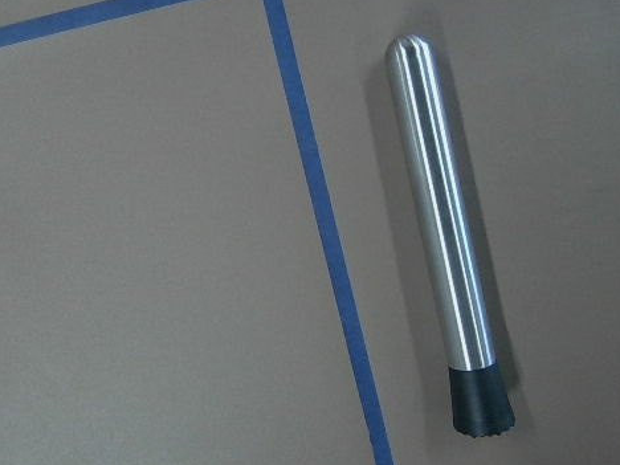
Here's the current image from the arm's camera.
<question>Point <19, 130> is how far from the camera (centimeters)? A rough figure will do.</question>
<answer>Roughly 32 cm from the viewpoint.</answer>
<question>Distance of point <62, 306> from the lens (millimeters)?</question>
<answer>Roughly 332 mm.</answer>
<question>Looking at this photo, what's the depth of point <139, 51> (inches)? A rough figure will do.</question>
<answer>I'd estimate 12 in.</answer>
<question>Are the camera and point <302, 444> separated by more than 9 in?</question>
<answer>yep</answer>
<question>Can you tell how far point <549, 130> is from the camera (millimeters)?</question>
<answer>The depth is 329 mm.</answer>
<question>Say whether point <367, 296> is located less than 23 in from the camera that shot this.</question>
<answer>yep</answer>
